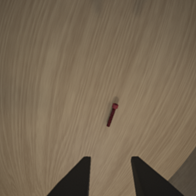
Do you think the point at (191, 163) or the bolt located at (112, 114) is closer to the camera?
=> the bolt located at (112, 114)
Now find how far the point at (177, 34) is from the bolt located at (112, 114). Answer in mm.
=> 132 millimetres
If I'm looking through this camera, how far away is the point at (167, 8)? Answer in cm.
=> 12.5 centimetres
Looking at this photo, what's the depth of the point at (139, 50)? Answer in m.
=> 0.146 metres
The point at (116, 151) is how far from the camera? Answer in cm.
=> 20.2 centimetres
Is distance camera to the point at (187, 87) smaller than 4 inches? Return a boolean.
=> false
